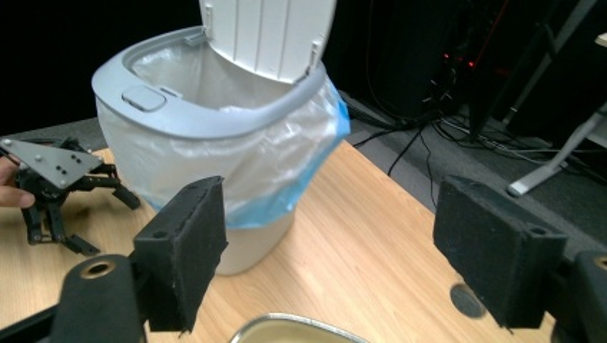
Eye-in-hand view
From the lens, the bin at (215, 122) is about twenty-four centimetres away.
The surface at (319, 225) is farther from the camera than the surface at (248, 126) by twenty-four centimetres.
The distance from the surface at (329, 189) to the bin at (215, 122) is thirty-three centimetres.
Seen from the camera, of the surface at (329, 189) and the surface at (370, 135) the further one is the surface at (370, 135).
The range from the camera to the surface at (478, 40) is one hundred eighty-one centimetres.
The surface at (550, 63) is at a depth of one hundred sixty-two centimetres.
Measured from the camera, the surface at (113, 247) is forty-two centimetres away.
